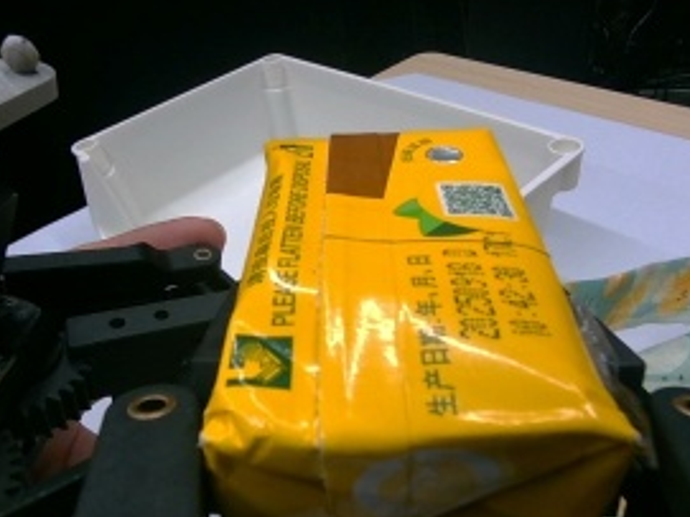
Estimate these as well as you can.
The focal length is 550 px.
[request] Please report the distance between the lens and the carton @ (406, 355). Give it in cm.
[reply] 7.0 cm
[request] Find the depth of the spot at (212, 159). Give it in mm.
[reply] 473 mm
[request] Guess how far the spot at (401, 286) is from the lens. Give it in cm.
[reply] 7.9 cm
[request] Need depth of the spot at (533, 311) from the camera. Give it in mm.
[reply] 75 mm
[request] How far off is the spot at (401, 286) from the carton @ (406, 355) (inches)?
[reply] 0.5 in
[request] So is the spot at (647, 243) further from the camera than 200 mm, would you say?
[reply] yes
